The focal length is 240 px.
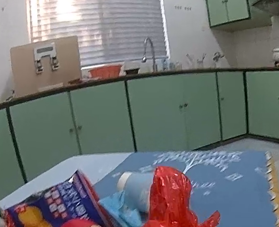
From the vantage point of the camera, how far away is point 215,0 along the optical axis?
278.1 cm

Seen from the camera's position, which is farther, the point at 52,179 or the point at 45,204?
the point at 52,179

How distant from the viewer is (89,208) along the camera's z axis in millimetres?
288

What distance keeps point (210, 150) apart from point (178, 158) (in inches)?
73.30

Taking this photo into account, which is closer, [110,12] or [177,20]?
[110,12]

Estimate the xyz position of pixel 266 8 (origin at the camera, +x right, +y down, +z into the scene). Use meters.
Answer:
(1.329, -1.298, 2.327)

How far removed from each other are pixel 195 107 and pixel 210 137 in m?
0.343

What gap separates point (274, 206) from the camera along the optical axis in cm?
28.4

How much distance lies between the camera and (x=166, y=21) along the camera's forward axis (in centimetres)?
267.0

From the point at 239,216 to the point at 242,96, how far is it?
245.3 cm

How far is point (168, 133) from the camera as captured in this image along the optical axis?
2.056 meters

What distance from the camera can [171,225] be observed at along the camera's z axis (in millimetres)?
103

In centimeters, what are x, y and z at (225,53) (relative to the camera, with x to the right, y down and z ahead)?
(110.1, -85.4, 307.0)

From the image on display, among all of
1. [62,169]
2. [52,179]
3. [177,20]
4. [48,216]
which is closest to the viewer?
[48,216]

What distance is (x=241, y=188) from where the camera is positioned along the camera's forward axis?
341 mm

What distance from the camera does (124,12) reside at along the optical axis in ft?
8.023

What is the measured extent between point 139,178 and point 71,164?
0.372 metres
